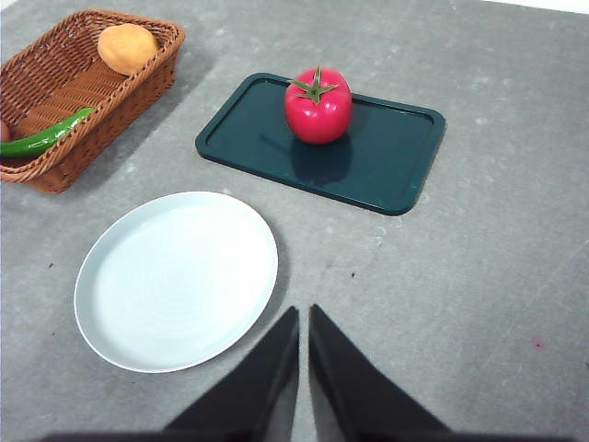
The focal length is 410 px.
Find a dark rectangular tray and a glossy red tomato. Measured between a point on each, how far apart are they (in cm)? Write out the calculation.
Dark rectangular tray: at (397, 157), depth ~ 46.4 cm
Glossy red tomato: at (318, 106), depth ~ 43.8 cm
Difference across the image ~ 10.1 cm
Depth difference = 46.4 - 43.8 = 2.6 cm
Total distance = sqrt(difference across the image**2 + depth difference**2) = sqrt(10.1**2 + 2.6**2) = 10.4 cm
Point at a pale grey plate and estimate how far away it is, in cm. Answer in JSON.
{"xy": [175, 275], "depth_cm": 39.3}
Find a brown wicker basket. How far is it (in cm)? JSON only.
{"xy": [54, 91], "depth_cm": 57.6}
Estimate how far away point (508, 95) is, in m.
0.514
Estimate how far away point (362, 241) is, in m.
0.407
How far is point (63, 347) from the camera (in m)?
0.365
